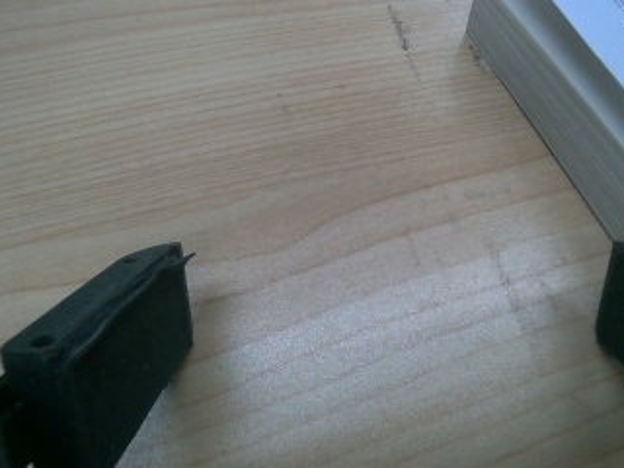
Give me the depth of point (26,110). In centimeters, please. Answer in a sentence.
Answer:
It's 13.7 centimeters away.
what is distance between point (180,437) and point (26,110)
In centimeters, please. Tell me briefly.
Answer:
Approximately 11.1 centimeters.
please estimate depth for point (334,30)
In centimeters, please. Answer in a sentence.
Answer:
Its depth is about 14.3 centimeters.
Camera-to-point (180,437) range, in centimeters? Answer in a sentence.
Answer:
It's about 9.1 centimeters away.
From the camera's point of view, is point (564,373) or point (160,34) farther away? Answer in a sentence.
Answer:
Point (160,34) is further away.
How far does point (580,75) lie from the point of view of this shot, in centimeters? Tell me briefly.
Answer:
About 9.8 centimeters.
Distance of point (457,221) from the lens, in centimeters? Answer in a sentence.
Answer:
It's 10.7 centimeters away.
